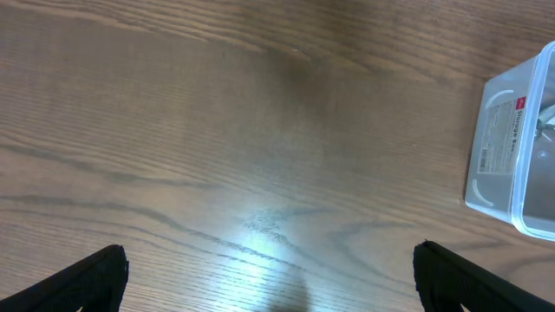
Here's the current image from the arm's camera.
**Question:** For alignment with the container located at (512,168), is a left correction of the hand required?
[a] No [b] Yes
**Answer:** a

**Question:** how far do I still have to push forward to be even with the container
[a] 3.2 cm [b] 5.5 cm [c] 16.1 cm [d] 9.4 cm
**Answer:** c

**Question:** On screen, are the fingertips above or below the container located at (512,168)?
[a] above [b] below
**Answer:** b

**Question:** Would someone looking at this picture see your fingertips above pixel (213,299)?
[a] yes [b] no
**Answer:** a

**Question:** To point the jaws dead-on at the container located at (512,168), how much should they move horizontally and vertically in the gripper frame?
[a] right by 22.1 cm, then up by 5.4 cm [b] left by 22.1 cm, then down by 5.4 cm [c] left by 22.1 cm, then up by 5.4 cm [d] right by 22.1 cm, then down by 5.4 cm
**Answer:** d

